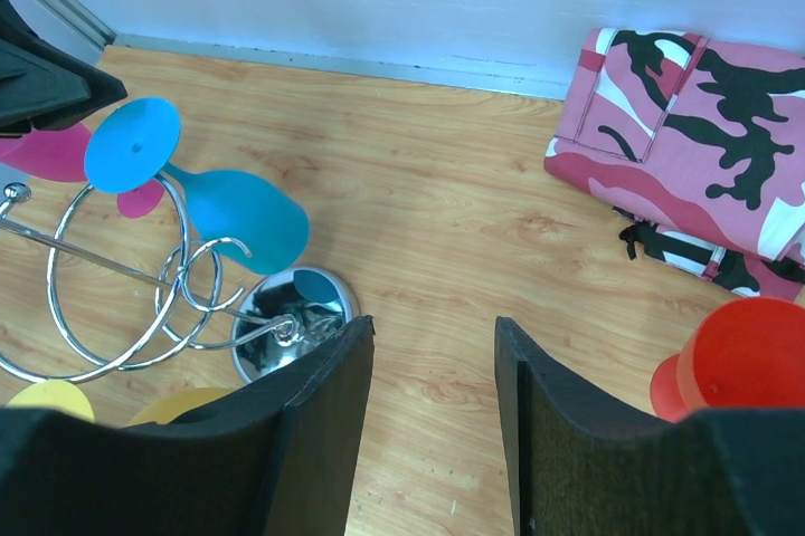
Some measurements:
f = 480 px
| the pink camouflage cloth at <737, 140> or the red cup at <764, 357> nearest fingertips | The red cup |
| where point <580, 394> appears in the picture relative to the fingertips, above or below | Below |
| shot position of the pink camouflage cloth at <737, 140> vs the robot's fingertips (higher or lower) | Higher |
